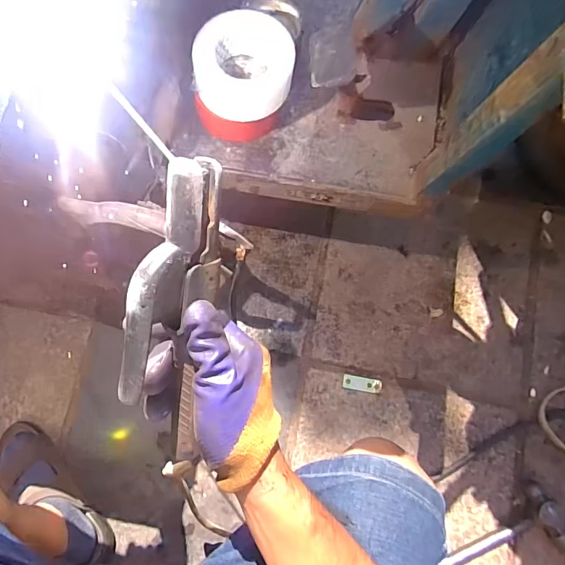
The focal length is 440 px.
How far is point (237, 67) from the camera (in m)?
0.546
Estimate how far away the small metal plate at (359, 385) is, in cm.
82.0
